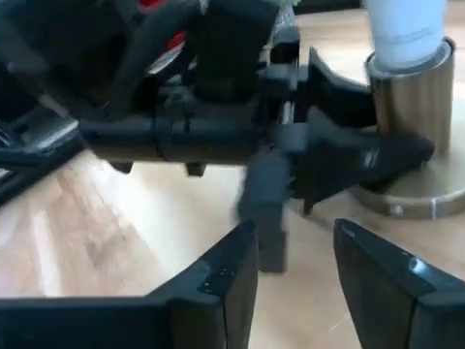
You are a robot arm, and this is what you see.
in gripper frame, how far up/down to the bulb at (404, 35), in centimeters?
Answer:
Up 6.6 centimeters
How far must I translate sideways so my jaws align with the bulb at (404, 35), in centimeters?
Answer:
Right 5.0 centimeters
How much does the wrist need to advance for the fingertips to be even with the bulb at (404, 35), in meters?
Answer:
0.057 meters
